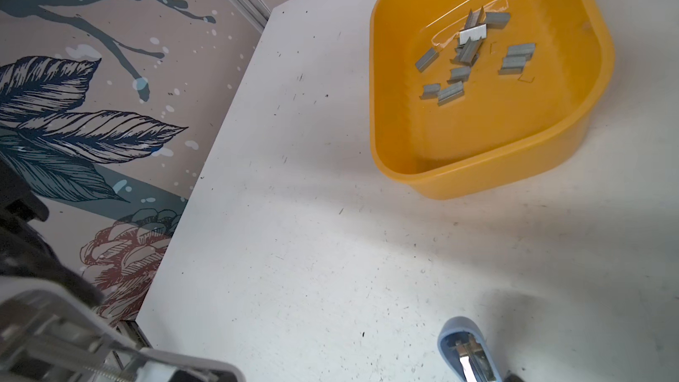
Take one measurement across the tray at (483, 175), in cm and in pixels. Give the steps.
True size ≈ 17.4 cm
Edge pixels: (369, 90), (604, 90)
Apparent size = 604 - 369 = 235 px
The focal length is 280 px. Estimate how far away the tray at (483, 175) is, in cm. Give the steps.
Distance = focal length * true size / apparent size = 280 * 17.4 / 235 = 20.7 cm
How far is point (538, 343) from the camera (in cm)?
18.9
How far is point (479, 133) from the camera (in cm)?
25.9
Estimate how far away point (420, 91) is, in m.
0.313
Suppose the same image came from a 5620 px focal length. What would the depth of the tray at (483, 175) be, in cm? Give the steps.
Distance = focal length * true size / apparent size = 5620 * 17.4 / 235 = 416.1 cm
